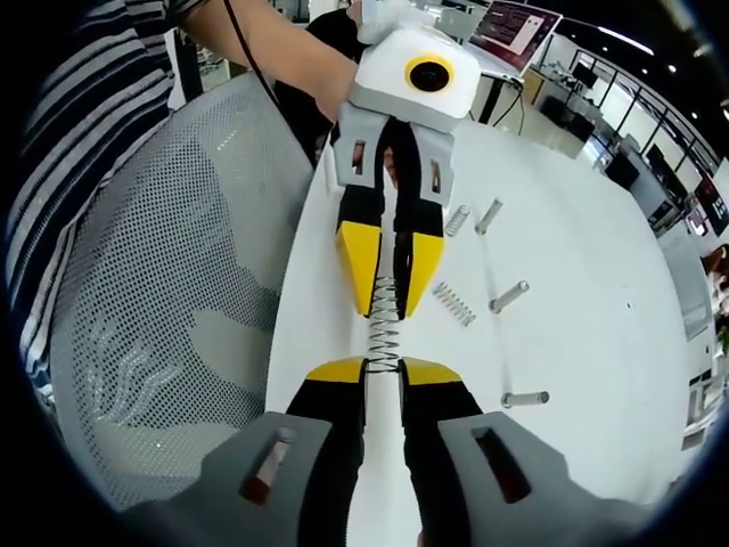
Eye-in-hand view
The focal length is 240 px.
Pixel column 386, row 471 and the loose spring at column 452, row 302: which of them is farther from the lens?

loose spring at column 452, row 302

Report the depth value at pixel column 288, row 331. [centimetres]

21.2

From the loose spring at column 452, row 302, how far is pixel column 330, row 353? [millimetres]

138

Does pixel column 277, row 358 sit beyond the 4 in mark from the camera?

Yes.

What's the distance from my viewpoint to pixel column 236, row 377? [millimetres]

188

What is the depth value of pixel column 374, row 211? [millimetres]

136

